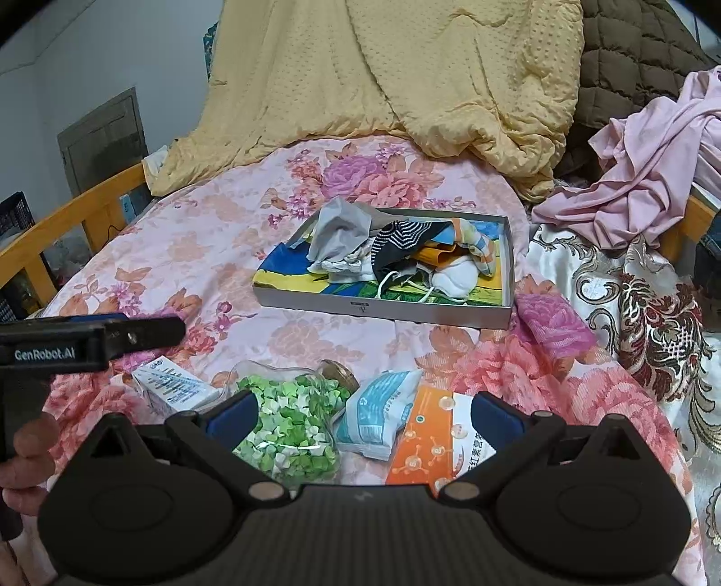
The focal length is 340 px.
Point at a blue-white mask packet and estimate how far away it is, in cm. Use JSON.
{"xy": [378, 412], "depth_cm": 27.0}
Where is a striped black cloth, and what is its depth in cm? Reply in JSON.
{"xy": [401, 241], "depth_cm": 44.9}
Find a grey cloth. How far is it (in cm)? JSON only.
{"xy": [338, 232], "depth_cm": 47.1}
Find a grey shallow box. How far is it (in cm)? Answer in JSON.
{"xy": [383, 310], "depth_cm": 41.6}
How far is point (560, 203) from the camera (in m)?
0.487
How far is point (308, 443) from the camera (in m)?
0.253
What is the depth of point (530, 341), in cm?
34.7
